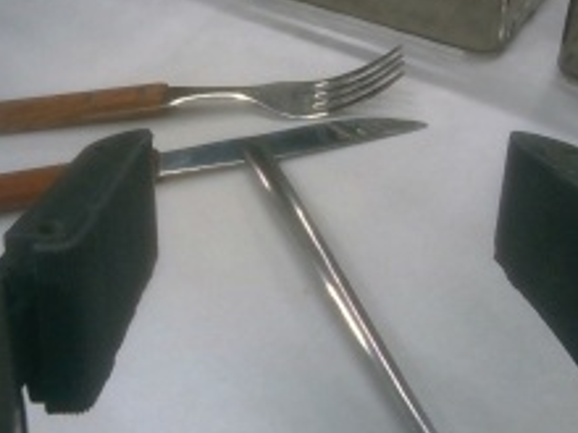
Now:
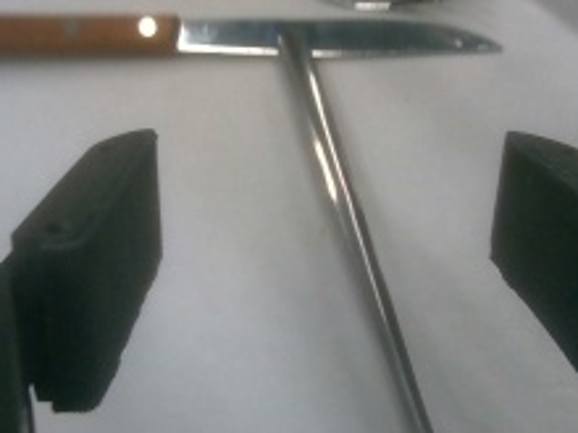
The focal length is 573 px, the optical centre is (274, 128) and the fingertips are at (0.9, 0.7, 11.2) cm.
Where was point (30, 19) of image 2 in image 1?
[32, 171]
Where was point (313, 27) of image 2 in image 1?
[271, 137]
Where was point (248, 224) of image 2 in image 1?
[238, 298]
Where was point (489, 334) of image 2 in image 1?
[475, 343]
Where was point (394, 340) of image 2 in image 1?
[387, 363]
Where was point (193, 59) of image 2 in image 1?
[173, 179]
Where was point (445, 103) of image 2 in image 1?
[391, 172]
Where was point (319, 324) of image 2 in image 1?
[316, 369]
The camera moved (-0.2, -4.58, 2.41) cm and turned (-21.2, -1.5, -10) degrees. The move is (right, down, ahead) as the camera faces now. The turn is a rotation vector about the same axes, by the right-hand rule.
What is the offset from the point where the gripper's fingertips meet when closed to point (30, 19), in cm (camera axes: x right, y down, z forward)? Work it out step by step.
Match in image 1: (32, 171)
Lens distortion: small
With the camera's turn undone = (32, 171) rotated by (21.2, 1.5, 10) degrees = (52, -89)
Shift in y = -89 - 19 = -108 px
Pixels from centre = -89 - 128 = -217 px
Depth = (focal length * move down - pixels from centre * move ahead) / shift = (573 * (-4.58) - (-217) * 2.41) / (-108) = (-2624.34 - (-522.97)) / (-108) = -2101.37 / (-108) = 19.5 cm
Right of the camera = (x - centre x) * depth / focal length = (30 - 274) * 19.5 / 573 = -8.3 cm
Down from the camera = (y - centre y) * depth / focal length = (19 - 128) * 19.5 / 573 = -3.7 cm
Offset = (right, down, depth) - fingertips = (-8.3, -3.7, 19.5) - (0.9, 0.7, 11.2) = (-9.2, -4.4, 8.3) cm
Is that point where the fingertips would close? no
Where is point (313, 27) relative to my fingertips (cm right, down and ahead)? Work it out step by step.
Match in image 1: (271, 137)
Lens distortion: small
With the camera's turn undone = (271, 137) rotated by (21.2, 1.5, 10) degrees = (304, -82)
Shift in y = -82 - 27 = -109 px
Pixels from centre = -82 - 128 = -210 px
Depth = (focal length * move down - pixels from centre * move ahead) / shift = (573 * (-4.58) - (-210) * 2.41) / (-109) = (-2624.34 - (-506.1)) / (-109) = -2118.24 / (-109) = 19.4 cm
Right of the camera = (x - centre x) * depth / focal length = (313 - 274) * 19.4 / 573 = 1.3 cm
Down from the camera = (y - centre y) * depth / focal length = (27 - 128) * 19.4 / 573 = -3.4 cm
Offset = (right, down, depth) - fingertips = (1.3, -3.4, 19.4) - (0.9, 0.7, 11.2) = (0.4, -4.1, 8.2) cm
Is that point where the fingertips would close? no
